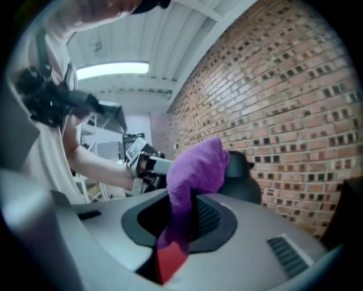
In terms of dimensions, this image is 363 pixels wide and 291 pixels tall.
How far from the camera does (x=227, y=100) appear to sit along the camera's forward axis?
26.74 inches

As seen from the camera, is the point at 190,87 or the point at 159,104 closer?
the point at 190,87

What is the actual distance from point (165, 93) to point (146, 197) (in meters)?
2.509

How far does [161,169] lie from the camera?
0.165 metres

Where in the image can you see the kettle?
(242, 183)

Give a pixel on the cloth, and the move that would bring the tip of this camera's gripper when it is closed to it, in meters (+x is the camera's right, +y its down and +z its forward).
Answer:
(195, 171), offset (0.024, -0.022, -0.011)

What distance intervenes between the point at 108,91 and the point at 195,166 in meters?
2.602

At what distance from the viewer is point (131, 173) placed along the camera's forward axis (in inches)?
7.17

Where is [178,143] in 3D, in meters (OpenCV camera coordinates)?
(-0.053, -0.015, 1.808)

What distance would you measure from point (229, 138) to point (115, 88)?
2333 millimetres

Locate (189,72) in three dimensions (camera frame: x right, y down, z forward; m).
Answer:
(0.142, -1.150, 1.127)

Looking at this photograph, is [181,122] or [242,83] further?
[181,122]

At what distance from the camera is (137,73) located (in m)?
1.326

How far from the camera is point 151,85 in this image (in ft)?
5.261

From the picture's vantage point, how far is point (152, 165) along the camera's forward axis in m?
0.180

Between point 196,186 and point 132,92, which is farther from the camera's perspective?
point 132,92

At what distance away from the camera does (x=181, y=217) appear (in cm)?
8.1

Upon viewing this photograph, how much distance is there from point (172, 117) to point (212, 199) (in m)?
2.066

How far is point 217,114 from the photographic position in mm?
808
